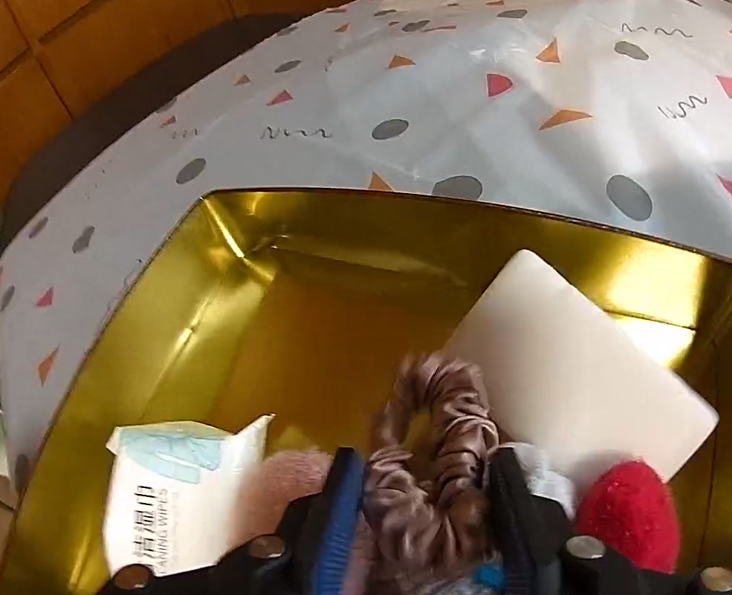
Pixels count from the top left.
Of the two, the gold tray at pixel (x=189, y=296) and the spot at pixel (x=381, y=362), the one nearest the camera is the spot at pixel (x=381, y=362).
Between the spot at pixel (x=321, y=354) and the spot at pixel (x=411, y=4), the one that comes first in depth is the spot at pixel (x=321, y=354).
From where the picture was taken, the spot at pixel (x=526, y=174) is about 248mm away.
The distance between the camera and the spot at pixel (x=420, y=284) comes out to 225mm.
